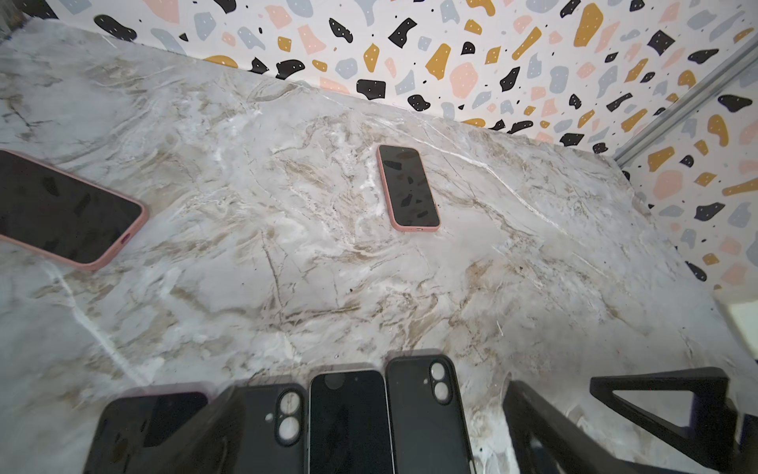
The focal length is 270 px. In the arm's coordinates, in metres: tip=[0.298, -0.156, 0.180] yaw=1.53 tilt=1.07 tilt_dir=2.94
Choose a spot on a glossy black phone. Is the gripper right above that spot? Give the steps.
Glossy black phone: at (348, 438)
Spot straight below the gripper: (315, 423)
Gap right in the image ≈ 0.029 m
Gap up in the image ≈ -0.010 m
Image right, in the arm's axes = (cos(yaw), sin(yaw)) = (cos(1.53), sin(1.53)) = (0.041, 0.999)
Image up, in the arm's axes = (-sin(yaw), cos(yaw)) = (-0.999, 0.041)
Move = gap right · image right + gap up · image up = 0.029 · (0.041, 0.999) + (-0.010) · (-0.999, 0.041) = (0.011, 0.029) m
Goal = tip + move = (0.298, -0.156) + (0.011, 0.029) = (0.309, -0.127) m
Distance to move = √(0.011² + 0.029²) = 0.031 m
Lined up (within 0.02 m)? 0.031 ≥ 0.02, so no
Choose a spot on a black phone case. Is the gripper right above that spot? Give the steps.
Black phone case: at (430, 433)
Spot straight below the gripper: (315, 423)
Gap right in the image ≈ 0.108 m
Gap up in the image ≈ -0.007 m
Image right, in the arm's axes = (cos(yaw), sin(yaw)) = (cos(1.53), sin(1.53)) = (0.041, 0.999)
Image up, in the arm's axes = (-sin(yaw), cos(yaw)) = (-0.999, 0.041)
Move = gap right · image right + gap up · image up = 0.108 · (0.041, 0.999) + (-0.007) · (-0.999, 0.041) = (0.011, 0.108) m
Goal = tip + move = (0.298, -0.156) + (0.011, 0.108) = (0.309, -0.048) m
Distance to move = √(0.011² + 0.108²) = 0.109 m
Lined up (within 0.02 m)? 0.109 ≥ 0.02, so no
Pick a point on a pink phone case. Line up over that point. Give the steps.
Pink phone case: at (124, 237)
Spot straight below the gripper: (315, 423)
Gap right in the image ≈ -0.199 m
Gap up in the image ≈ 0.143 m
Image right, in the arm's axes = (cos(yaw), sin(yaw)) = (cos(1.53), sin(1.53)) = (0.041, 0.999)
Image up, in the arm's axes = (-sin(yaw), cos(yaw)) = (-0.999, 0.041)
Move = gap right · image right + gap up · image up = -0.199 · (0.041, 0.999) + 0.143 · (-0.999, 0.041) = (-0.151, -0.193) m
Goal = tip + move = (0.298, -0.156) + (-0.151, -0.193) = (0.147, -0.349) m
Distance to move = √((-0.151)² + (-0.193)²) = 0.245 m
Lined up already (within 0.02 m)? 0.245 ≥ 0.02, so no
